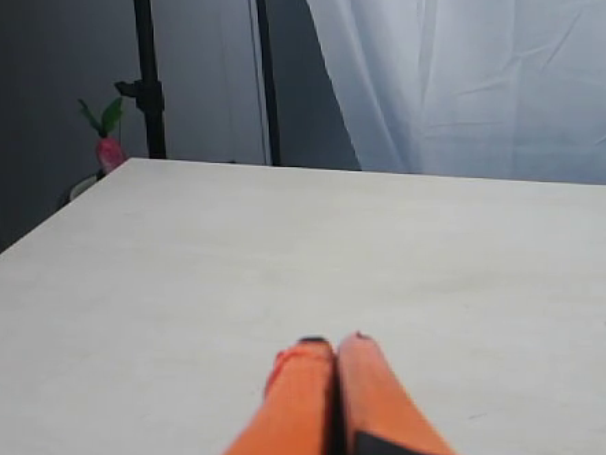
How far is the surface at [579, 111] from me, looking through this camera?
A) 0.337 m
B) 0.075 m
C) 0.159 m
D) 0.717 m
D)
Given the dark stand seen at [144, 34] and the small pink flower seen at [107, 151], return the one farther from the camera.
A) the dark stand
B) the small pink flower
B)
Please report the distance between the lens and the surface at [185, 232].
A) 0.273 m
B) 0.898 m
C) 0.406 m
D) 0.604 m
D)
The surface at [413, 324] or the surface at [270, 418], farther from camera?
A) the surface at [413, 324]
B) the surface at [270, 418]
A)
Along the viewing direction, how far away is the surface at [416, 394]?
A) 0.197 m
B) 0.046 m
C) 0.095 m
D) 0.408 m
D)
